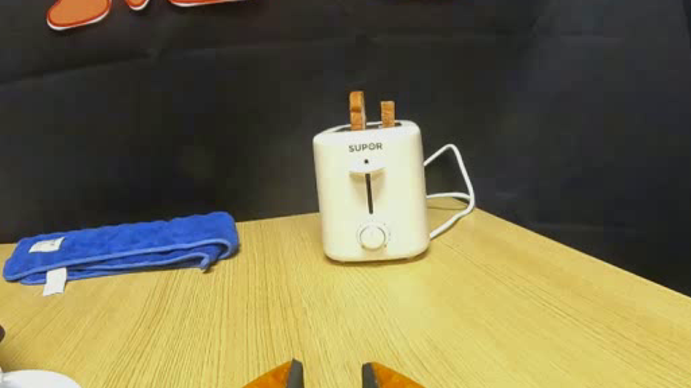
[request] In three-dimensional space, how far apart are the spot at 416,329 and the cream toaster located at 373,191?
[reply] ~212 millimetres
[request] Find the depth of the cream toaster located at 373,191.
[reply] ~520 millimetres
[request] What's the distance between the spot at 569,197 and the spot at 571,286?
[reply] ~486 millimetres
